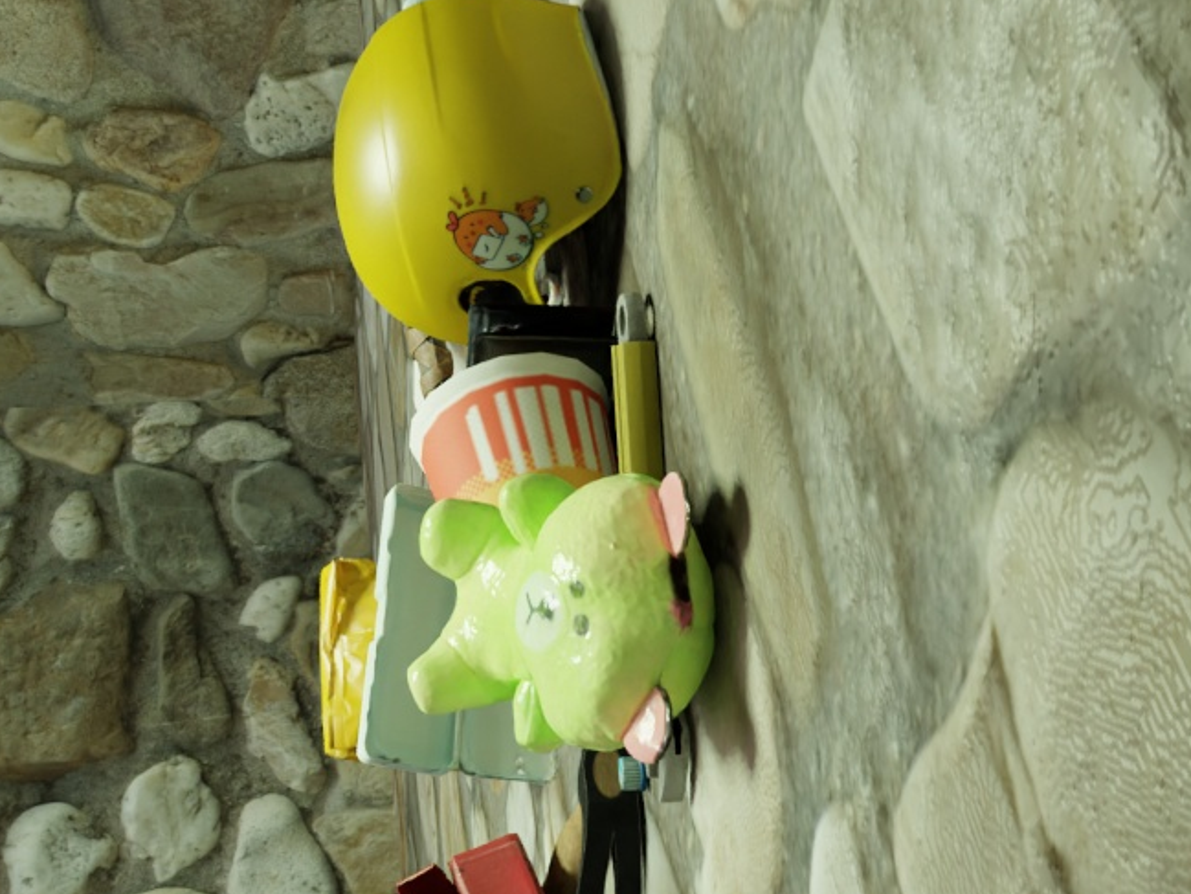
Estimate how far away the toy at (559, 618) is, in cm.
84.3
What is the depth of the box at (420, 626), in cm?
114.0
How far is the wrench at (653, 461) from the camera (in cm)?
90.7
